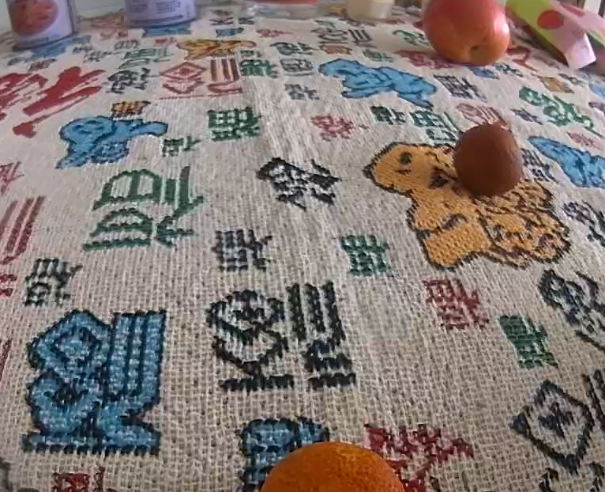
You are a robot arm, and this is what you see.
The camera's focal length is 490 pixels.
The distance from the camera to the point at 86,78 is 31 centimeters.
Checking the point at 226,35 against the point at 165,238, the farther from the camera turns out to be the point at 226,35.
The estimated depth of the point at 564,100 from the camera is 34 centimeters.
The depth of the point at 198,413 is 12 centimeters.
